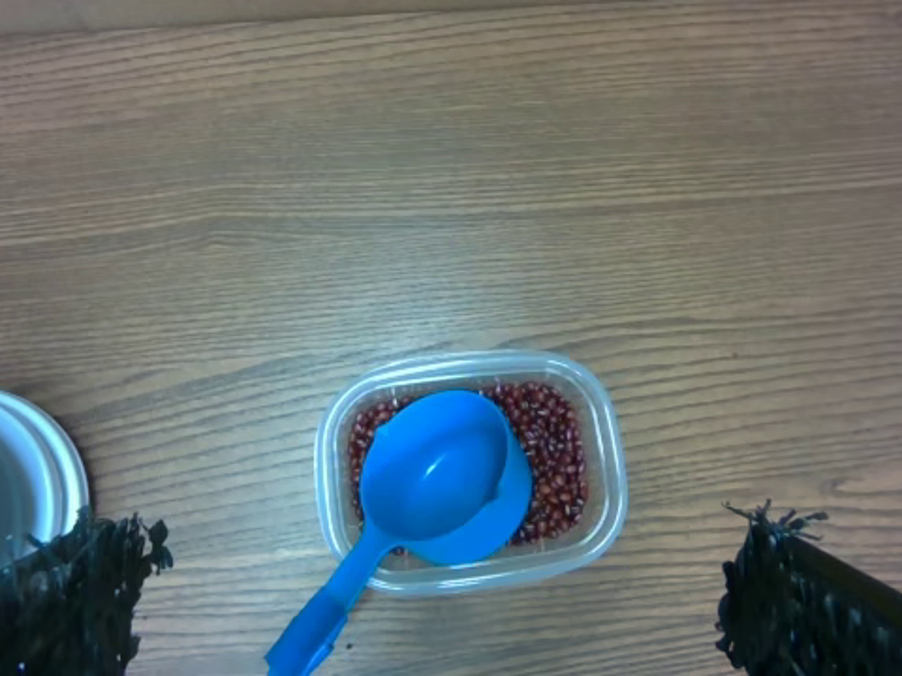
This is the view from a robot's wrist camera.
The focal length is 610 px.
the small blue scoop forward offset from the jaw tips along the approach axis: 6 in.
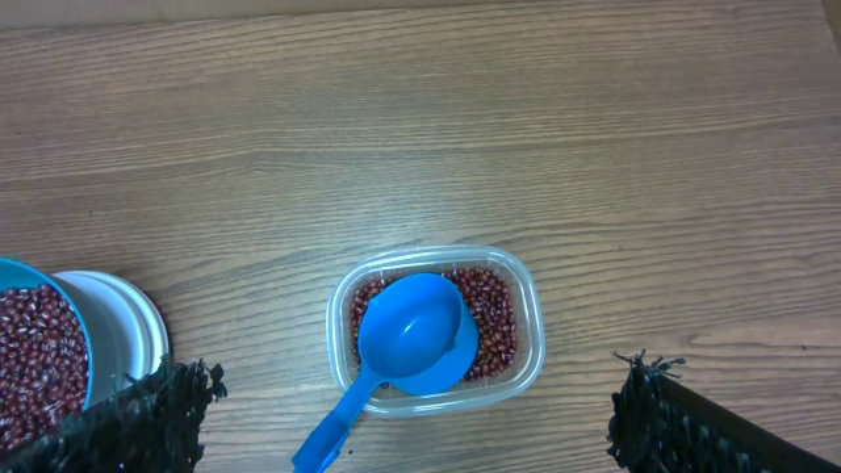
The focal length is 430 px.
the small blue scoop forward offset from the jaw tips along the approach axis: 6 in.
